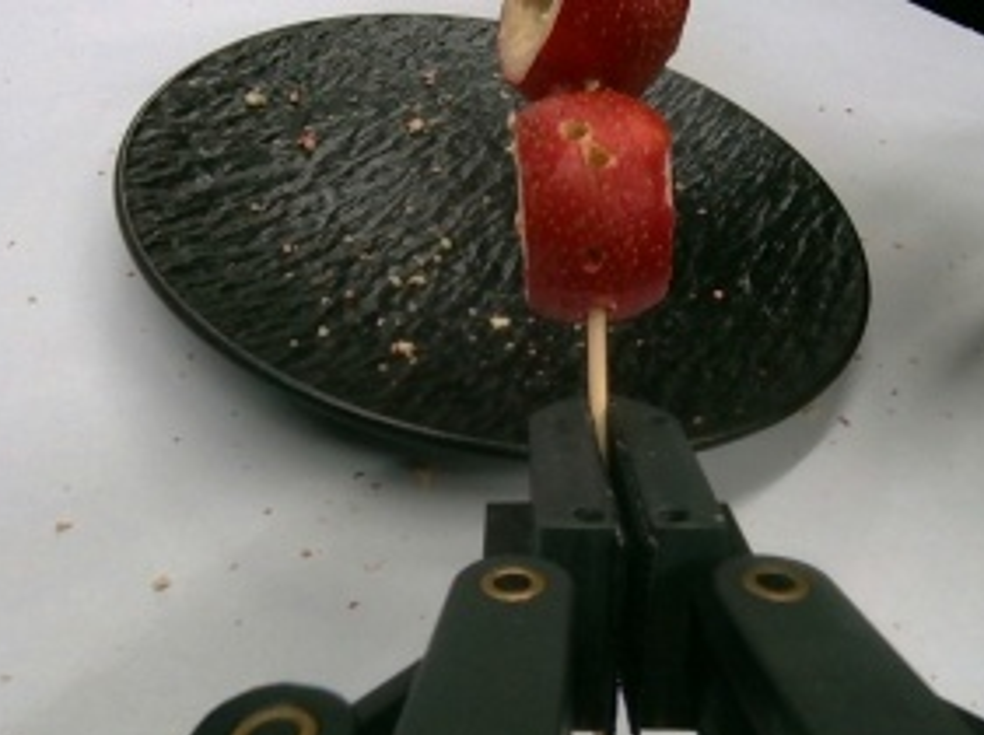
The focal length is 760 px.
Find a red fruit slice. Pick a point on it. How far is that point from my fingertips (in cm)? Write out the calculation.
Where the fingertips would meet: pixel (583, 470), depth ≈ 11.4 cm
Red fruit slice: pixel (593, 141), depth ≈ 9.2 cm
Ahead = object depth - fingertip depth = 9.2 - 11.4 = -2.2 cm
Right of the fingertips ≈ -0.1 cm
Down from the fingertips ≈ -4.1 cm
Straight-line distance = sqrt(ahead^2 + right^2 + down^2) = sqrt((-2.2)^2 + (-0.1)^2 + (-4.1)^2) = 4.7 cm
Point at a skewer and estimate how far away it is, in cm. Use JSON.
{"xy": [597, 411], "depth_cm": 10.7}
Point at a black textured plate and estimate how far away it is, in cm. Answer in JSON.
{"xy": [313, 169], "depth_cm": 22.2}
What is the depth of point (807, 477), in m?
0.190
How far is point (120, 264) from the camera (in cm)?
19.9
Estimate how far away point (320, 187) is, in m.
0.218
